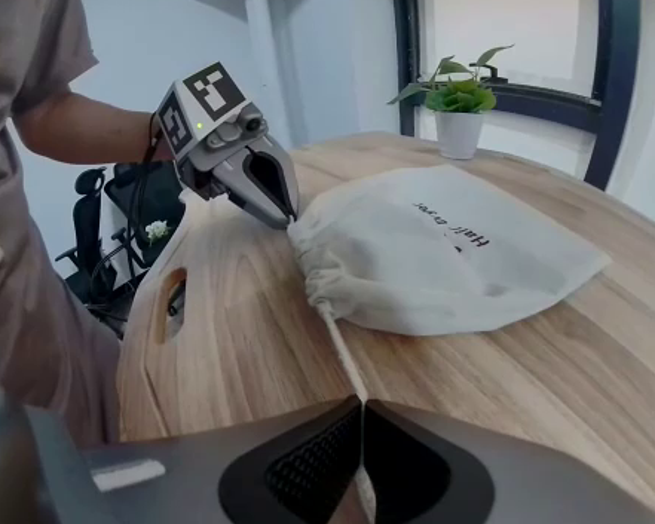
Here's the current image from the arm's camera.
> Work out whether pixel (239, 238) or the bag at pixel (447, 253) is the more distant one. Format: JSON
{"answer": "pixel (239, 238)"}
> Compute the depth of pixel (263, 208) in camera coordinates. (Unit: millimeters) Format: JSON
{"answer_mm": 257}
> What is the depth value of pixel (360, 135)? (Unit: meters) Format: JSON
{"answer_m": 0.817}
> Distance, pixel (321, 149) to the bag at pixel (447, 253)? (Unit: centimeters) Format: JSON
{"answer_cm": 65.0}
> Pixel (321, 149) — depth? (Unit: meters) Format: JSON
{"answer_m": 0.698}
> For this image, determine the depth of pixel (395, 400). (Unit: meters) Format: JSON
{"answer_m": 0.100}
